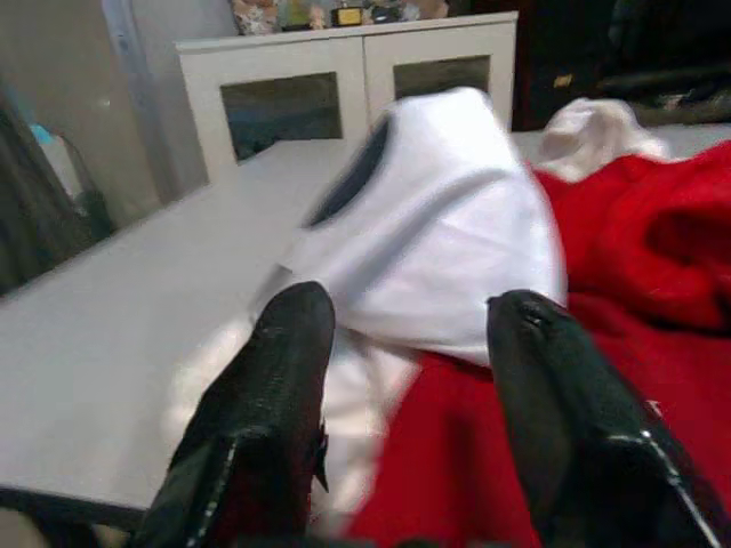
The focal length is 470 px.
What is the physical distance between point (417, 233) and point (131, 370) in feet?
0.649

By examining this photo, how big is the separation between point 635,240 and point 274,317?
0.607 feet

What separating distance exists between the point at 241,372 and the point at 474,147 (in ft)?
0.430

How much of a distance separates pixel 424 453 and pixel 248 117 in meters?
0.971

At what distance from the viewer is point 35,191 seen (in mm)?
1099

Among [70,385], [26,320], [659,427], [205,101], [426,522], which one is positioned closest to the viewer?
[659,427]

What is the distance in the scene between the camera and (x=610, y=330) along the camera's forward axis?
0.193 m

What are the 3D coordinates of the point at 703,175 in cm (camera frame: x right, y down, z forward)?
(14.8, -4.4, 20.3)

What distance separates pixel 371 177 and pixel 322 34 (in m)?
0.911

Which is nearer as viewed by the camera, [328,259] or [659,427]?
[659,427]

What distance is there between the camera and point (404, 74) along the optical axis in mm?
1069

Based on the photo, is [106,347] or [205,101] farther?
[205,101]

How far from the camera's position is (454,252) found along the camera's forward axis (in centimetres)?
16.5

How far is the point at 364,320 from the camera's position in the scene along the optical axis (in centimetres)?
18.0

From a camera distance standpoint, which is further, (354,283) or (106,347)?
(106,347)

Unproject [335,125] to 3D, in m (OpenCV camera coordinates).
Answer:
(-0.079, -0.342, 1.057)

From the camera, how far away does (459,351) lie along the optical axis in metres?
0.165

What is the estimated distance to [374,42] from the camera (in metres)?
0.996

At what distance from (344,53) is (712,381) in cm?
97.6

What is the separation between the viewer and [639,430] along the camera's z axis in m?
0.059

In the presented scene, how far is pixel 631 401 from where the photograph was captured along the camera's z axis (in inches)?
2.47

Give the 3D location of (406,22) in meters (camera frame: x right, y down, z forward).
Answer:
(0.081, -0.561, 1.020)

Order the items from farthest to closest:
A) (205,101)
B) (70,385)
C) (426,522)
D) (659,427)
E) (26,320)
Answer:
(205,101), (26,320), (70,385), (426,522), (659,427)
